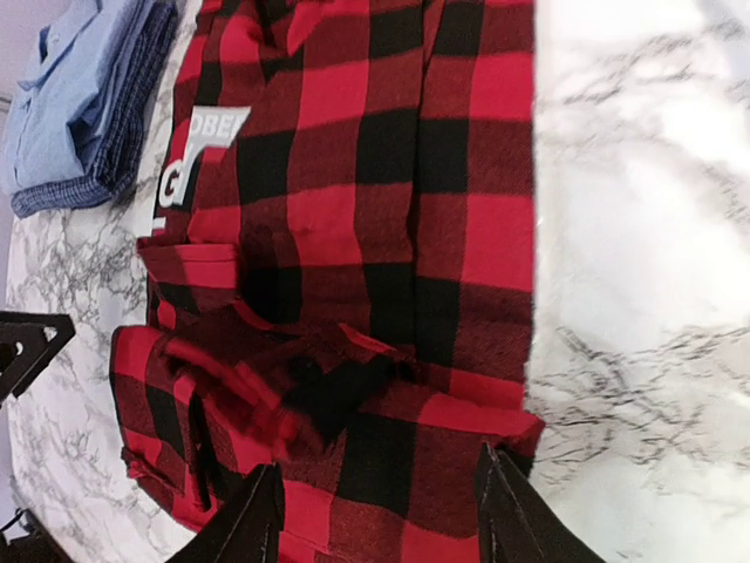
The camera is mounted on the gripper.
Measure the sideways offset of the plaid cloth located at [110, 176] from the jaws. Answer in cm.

Left 21.7 centimeters

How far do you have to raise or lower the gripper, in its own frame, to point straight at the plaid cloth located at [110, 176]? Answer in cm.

Up 3.8 centimeters

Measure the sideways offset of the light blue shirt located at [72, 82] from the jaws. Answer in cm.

Left 26.8 centimeters

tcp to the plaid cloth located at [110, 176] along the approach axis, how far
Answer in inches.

9.4 inches

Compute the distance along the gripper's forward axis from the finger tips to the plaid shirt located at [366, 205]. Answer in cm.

11.7 centimeters

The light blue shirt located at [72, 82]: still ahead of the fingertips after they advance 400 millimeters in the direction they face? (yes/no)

No

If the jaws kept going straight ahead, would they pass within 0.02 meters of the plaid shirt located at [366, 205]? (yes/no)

No

